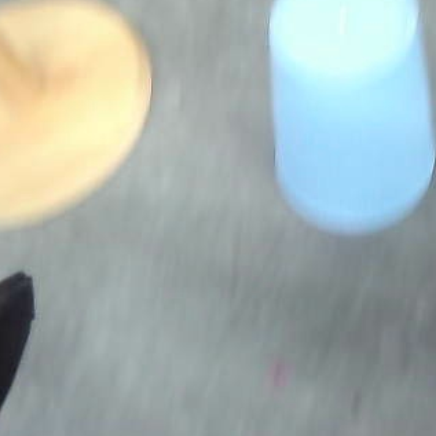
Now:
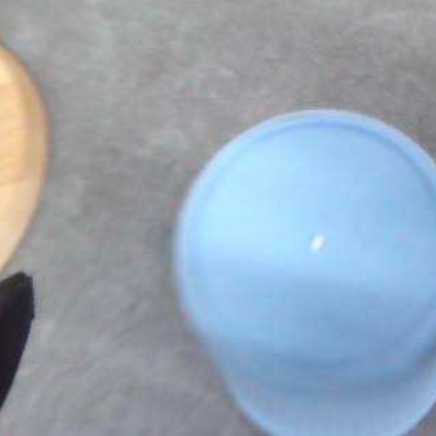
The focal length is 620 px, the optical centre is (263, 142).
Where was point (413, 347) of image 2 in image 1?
[394, 67]
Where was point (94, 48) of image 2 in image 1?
[175, 8]
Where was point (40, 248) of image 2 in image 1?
[154, 136]
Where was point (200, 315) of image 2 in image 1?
[285, 67]
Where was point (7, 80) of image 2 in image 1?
[120, 28]
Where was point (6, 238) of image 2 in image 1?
[131, 127]
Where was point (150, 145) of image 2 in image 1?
[221, 64]
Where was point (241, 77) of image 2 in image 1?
hidden
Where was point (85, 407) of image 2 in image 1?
[196, 222]
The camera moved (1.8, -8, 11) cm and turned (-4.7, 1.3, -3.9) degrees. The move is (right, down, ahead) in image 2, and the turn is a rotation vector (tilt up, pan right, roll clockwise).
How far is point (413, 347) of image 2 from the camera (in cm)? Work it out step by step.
In image 1: (394, 67)
Lens distortion: small
Corrected for the turn = (394, 67) rotated by (4.7, -1.3, 3.9) degrees = (388, 24)
Shift in y = 24 - 347 = -323 px
Pixels from centre = 24 - 142 = -118 px
Depth = (focal length × move down - pixels from centre × move ahead) / shift = (620 × (-8) - (-118) × 11) / (-323) = (-4960 - (-1298)) / (-323) = -3662 / (-323) = 11.3 cm
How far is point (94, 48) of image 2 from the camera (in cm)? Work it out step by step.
In image 1: (175, 8)
Lens distortion: small
Corrected for the turn = (175, 8) rotated by (4.7, -1.3, 3.9) degrees = (170, -53)
Shift in y = -53 - 48 = -101 px
Pixels from centre = -53 - 142 = -195 px
Depth = (focal length × move down - pixels from centre × move ahead) / shift = (620 × (-8) - (-195) × 11) / (-101) = (-4960 - (-2145)) / (-101) = -2815 / (-101) = 27.9 cm
